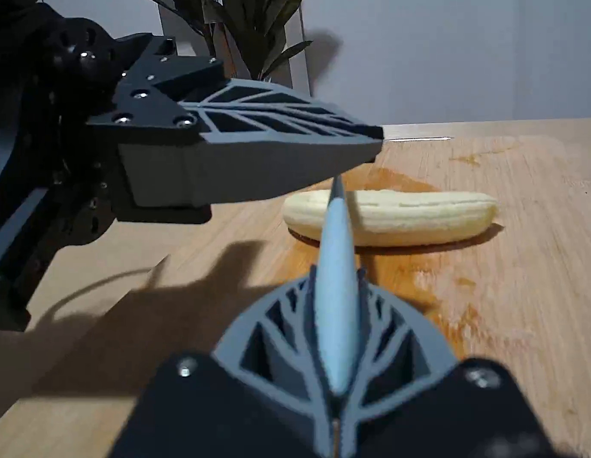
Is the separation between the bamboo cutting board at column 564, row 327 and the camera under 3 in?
no
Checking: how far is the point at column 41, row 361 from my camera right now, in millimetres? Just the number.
216
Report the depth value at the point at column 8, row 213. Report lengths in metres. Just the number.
0.108
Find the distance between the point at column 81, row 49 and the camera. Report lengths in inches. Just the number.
5.0
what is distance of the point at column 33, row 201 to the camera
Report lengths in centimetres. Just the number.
11.3
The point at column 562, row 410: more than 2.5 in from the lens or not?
yes
